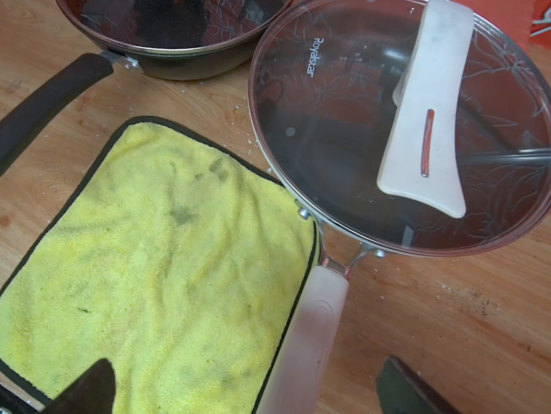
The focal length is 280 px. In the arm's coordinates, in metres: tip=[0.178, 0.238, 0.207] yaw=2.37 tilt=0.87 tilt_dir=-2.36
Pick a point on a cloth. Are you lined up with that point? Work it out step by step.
Cloth: pixel (162, 274)
Going straight down, the gripper lands at: (245, 353)
Offset right in the picture ≈ -0.092 m
Offset up in the picture ≈ 0.073 m
Picture right, in the arm's axes = (cos(yaw), sin(yaw)) = (cos(2.37), sin(2.37)) = (-0.717, 0.697)
Picture up, in the arm's axes = (-sin(yaw), cos(yaw)) = (-0.697, -0.717)
Move = offset right × picture right + offset up × picture up = -0.092 × (-0.717, 0.697) + 0.073 × (-0.697, -0.717) = (0.015, -0.116) m
New position = tip + move = (0.178, 0.238) + (0.015, -0.116) = (0.193, 0.122) m
Distance to move = √(0.015² + (-0.116)²) = 0.117 m
Lined up (within 0.02 m)? 0.117 ≥ 0.02, so no
